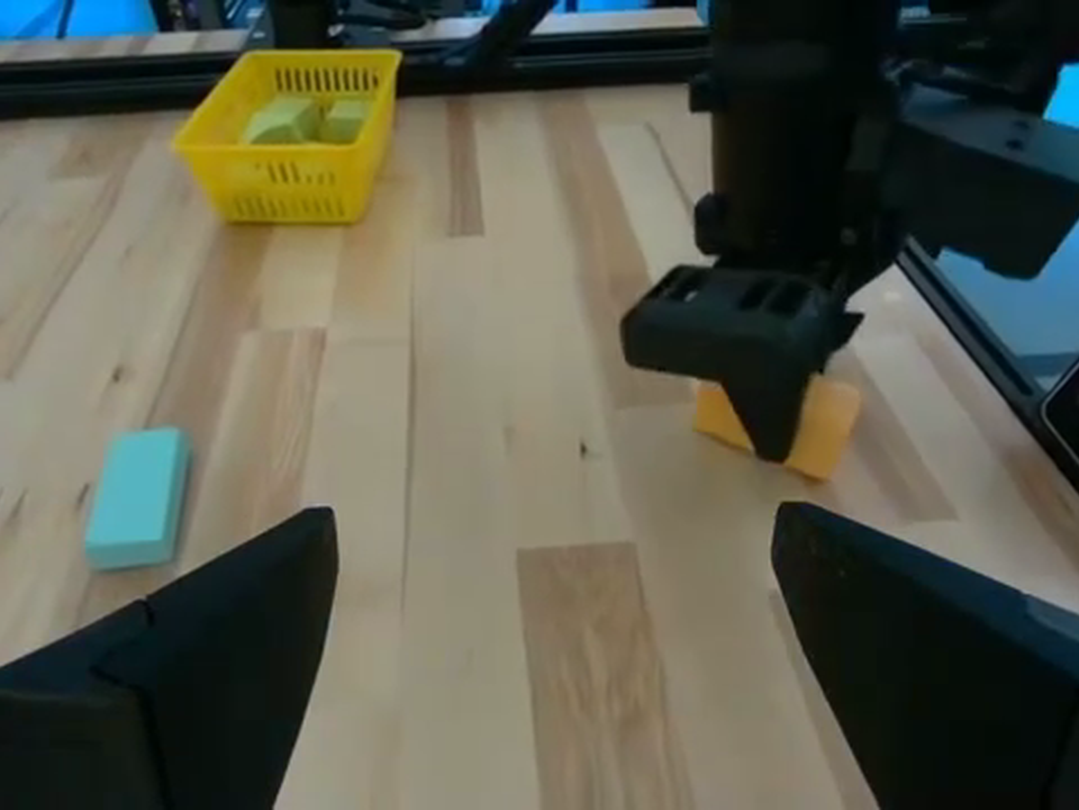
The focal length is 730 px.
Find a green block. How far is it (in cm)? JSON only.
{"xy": [133, 520], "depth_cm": 27.7}
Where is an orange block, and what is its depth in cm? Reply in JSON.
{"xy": [832, 401], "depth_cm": 29.5}
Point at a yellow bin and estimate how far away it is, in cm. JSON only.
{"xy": [273, 183], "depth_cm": 43.3}
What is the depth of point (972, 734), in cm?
6.9
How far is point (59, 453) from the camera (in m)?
0.33
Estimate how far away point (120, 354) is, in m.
0.37
